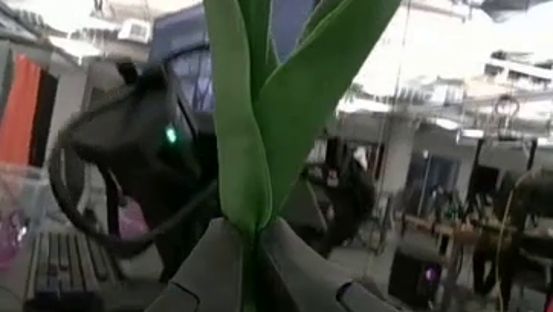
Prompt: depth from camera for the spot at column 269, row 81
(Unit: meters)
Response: Approx. 0.11 m.

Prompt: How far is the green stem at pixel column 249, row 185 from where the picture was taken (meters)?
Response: Approx. 0.11 m.

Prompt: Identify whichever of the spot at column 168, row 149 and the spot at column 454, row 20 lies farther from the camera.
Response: The spot at column 454, row 20.

